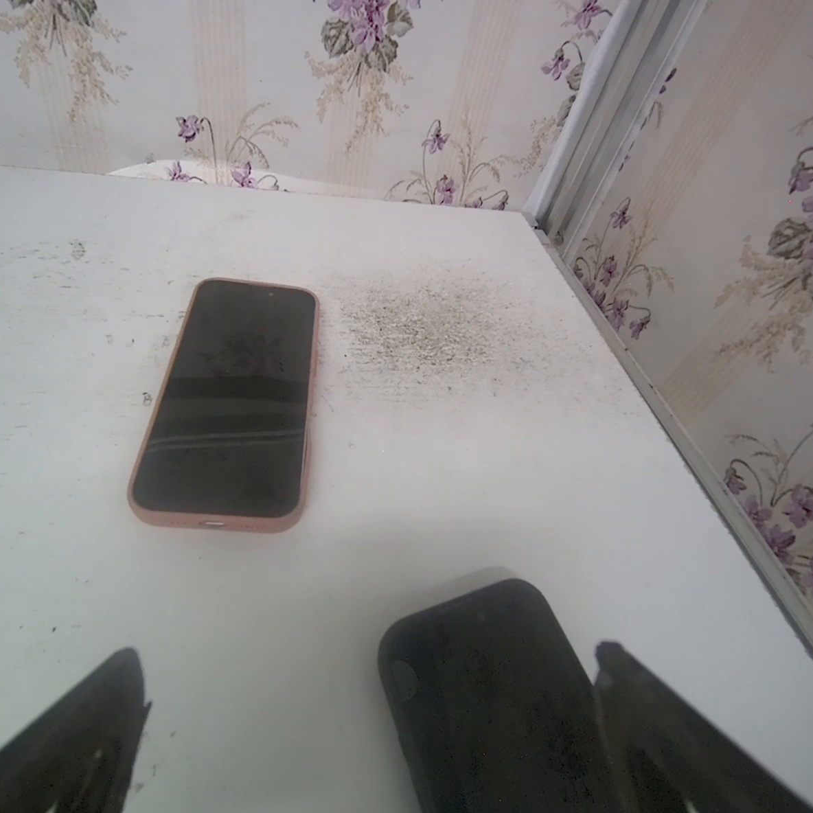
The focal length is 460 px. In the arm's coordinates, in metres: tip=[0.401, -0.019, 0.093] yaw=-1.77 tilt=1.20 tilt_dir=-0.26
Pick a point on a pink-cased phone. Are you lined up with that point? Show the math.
Pink-cased phone: pixel (152, 516)
Spot straight below the gripper: (324, 746)
Gap right in the picture: about -0.076 m
Gap up in the picture: about 0.070 m
Picture right, in the arm's axes = (cos(yaw), sin(yaw)) = (cos(-1.77), sin(-1.77)) = (-0.198, -0.980)
Picture up, in the arm's axes = (-sin(yaw), cos(yaw)) = (0.980, -0.198)
Move = gap right * picture right + gap up * picture up = -0.076 * (-0.198, -0.980) + 0.070 * (0.980, -0.198) = (0.084, 0.061) m
New position = tip + move = (0.401, -0.019) + (0.084, 0.061) = (0.485, 0.042) m
Length of the move = sqrt(0.084^2 + 0.061^2) = 0.104 m
Lined up (within 0.02 m)? 0.104 >= 0.02, so no
